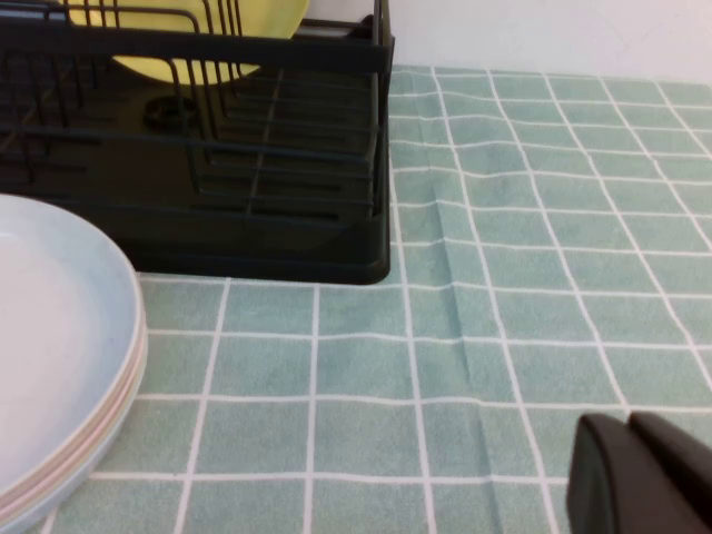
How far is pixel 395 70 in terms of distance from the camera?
0.574 meters

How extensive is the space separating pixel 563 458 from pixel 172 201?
0.822 ft

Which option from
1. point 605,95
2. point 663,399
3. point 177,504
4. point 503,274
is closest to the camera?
point 177,504

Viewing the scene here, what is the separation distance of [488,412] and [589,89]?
382 millimetres

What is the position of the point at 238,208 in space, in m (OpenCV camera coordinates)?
(-0.063, -0.039, 0.391)

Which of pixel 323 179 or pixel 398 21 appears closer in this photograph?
pixel 323 179

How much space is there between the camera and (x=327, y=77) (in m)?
0.534

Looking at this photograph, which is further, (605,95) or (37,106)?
(605,95)

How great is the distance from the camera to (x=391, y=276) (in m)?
0.371

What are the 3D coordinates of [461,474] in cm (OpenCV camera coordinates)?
(4.7, 8.2, 27.9)

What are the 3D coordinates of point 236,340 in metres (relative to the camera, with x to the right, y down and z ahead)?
(-0.054, 0.032, 0.326)

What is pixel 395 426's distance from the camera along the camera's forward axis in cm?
29.4

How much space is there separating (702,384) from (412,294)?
0.481ft

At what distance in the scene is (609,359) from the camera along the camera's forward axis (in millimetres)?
334

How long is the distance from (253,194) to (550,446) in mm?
218

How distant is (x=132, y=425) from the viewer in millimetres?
287

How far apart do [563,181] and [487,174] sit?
0.169 feet

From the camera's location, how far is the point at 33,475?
22.8cm

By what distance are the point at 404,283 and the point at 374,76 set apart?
110 mm

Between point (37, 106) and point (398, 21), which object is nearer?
point (37, 106)

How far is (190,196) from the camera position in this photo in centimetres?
39.7

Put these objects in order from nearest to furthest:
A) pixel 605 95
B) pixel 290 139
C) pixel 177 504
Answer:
pixel 177 504, pixel 290 139, pixel 605 95

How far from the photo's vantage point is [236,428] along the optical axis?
288 mm
